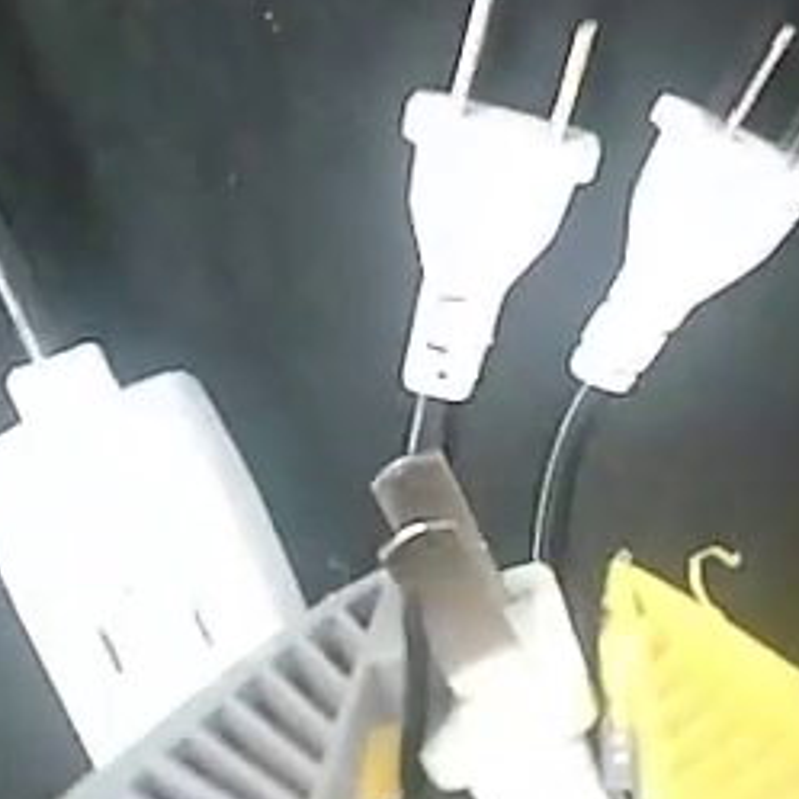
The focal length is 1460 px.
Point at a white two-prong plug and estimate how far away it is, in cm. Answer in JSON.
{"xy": [498, 174], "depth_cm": 17.4}
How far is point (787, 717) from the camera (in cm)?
11.2
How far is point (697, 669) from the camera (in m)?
0.12
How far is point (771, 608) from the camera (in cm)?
20.3
